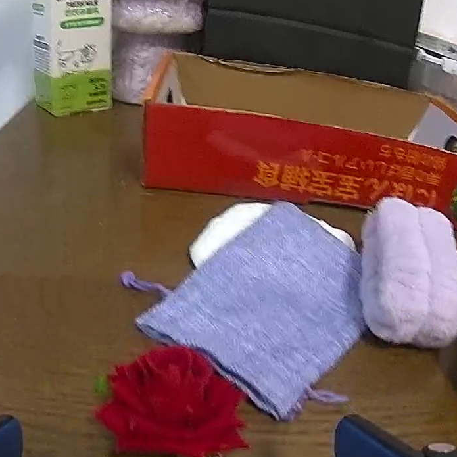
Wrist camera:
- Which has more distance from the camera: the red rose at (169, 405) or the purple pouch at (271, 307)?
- Between the red rose at (169, 405) and the purple pouch at (271, 307), the one that lies farther from the camera is the purple pouch.
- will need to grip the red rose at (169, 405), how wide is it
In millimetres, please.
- The real width of the red rose at (169, 405) is roughly 48 millimetres.
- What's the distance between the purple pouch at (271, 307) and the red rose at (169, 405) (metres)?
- Straight-line distance, the purple pouch at (271, 307) to the red rose at (169, 405): 0.107 metres.
